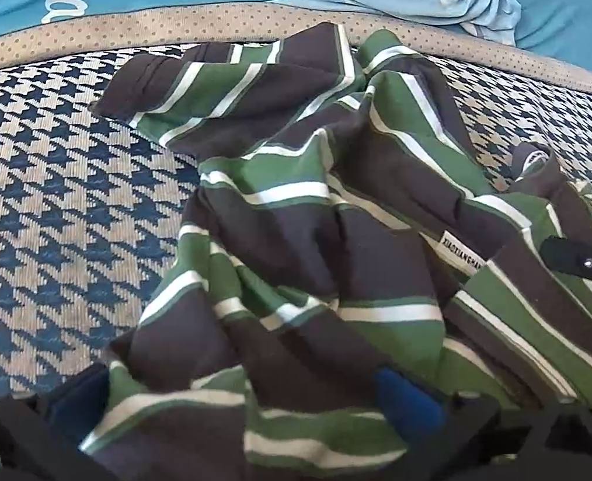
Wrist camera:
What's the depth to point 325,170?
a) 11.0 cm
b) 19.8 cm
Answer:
b
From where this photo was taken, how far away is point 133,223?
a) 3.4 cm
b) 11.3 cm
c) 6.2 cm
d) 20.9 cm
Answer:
d
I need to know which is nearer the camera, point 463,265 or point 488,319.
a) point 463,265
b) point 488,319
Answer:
b
